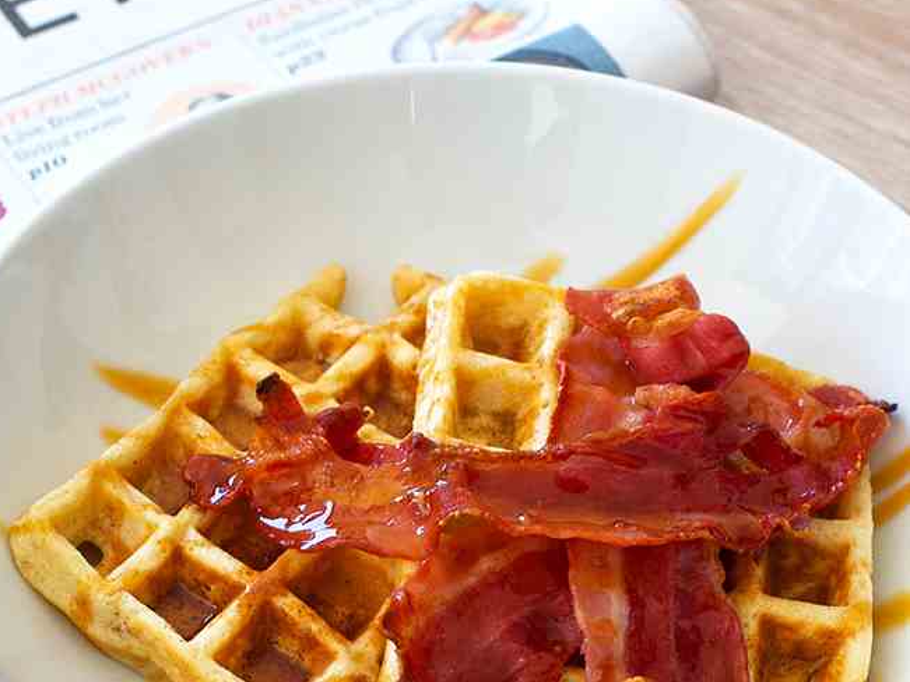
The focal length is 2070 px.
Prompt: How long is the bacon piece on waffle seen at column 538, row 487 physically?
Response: 150mm

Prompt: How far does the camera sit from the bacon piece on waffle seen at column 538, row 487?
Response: 458mm

